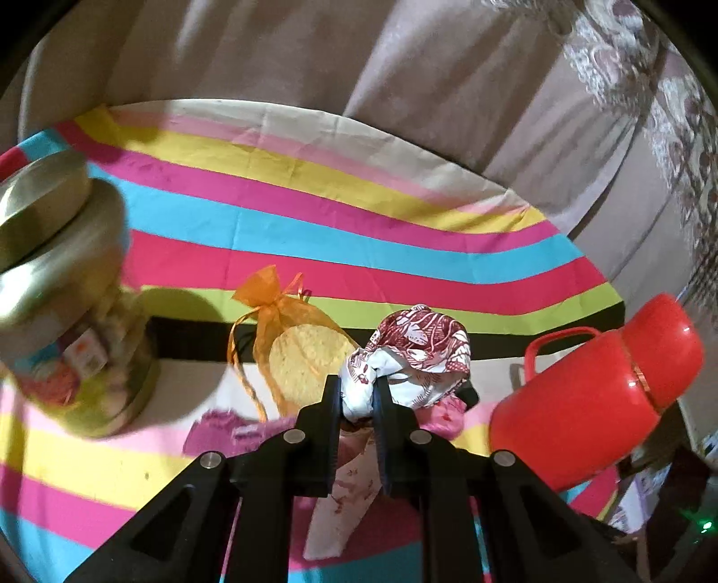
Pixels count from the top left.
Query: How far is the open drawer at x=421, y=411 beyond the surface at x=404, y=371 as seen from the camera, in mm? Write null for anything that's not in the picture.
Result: null
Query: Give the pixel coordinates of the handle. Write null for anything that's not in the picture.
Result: x=531, y=351
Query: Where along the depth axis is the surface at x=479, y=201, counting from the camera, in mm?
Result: 456 millimetres
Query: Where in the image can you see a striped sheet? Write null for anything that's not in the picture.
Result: x=314, y=224
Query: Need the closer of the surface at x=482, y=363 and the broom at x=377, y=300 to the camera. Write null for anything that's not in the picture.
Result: null
